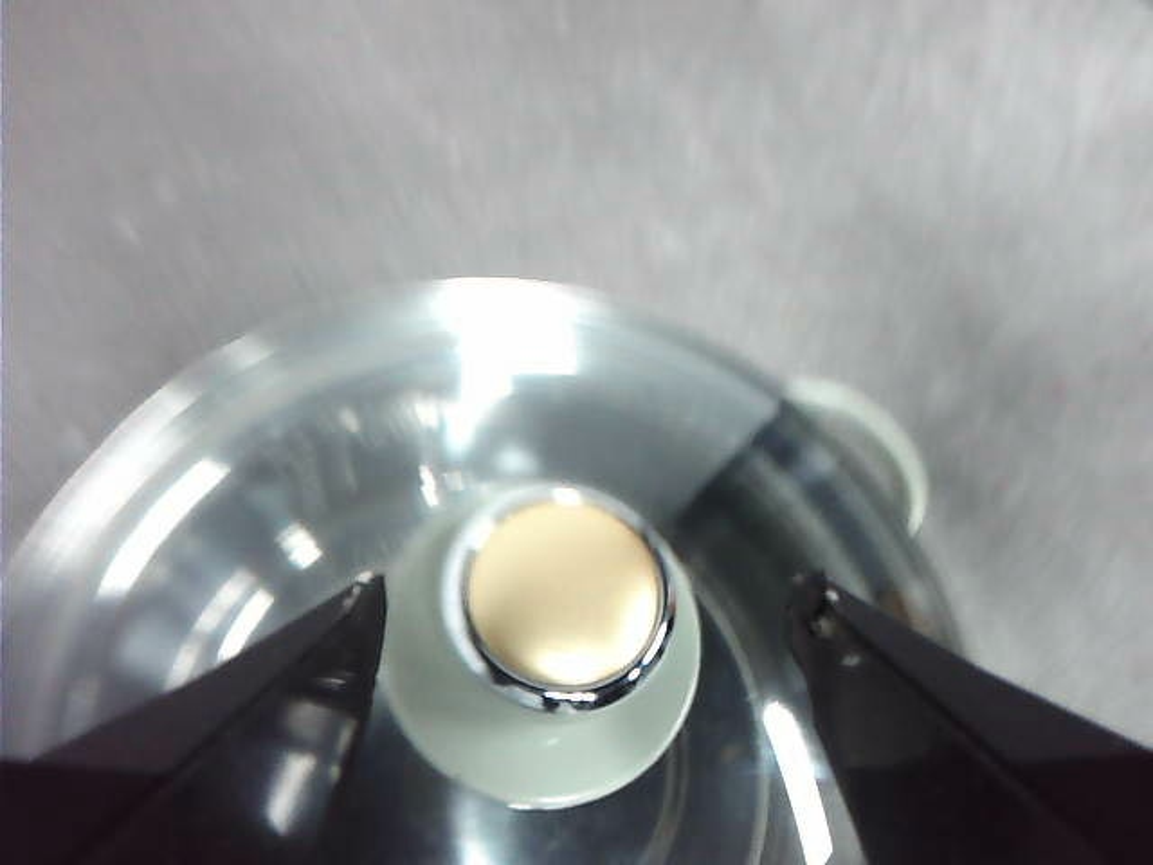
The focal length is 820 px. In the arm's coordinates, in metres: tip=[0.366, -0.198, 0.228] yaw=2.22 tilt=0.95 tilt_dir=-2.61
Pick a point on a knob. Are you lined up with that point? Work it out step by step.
Knob: at (562, 604)
Where the gripper would land if lowered vertically: (568, 651)
Offset right in the image ≈ -0.001 m
Offset up in the image ≈ 0.008 m
Image right, in the arm's axes = (cos(yaw), sin(yaw)) = (cos(2.22), sin(2.22)) = (-0.605, 0.797)
Image up, in the arm's axes = (-sin(yaw), cos(yaw)) = (-0.797, -0.605)
Move = offset right × image right + offset up × image up = -0.001 × (-0.605, 0.797) + 0.008 × (-0.797, -0.605) = (-0.006, -0.006) m
Target = tip + move = (0.366, -0.198) + (-0.006, -0.006) = (0.360, -0.204) m
Distance to move = √((-0.006)² + (-0.006)²) = 0.008 m
Lined up (within 0.02 m)? 0.008 < 0.02, so yes
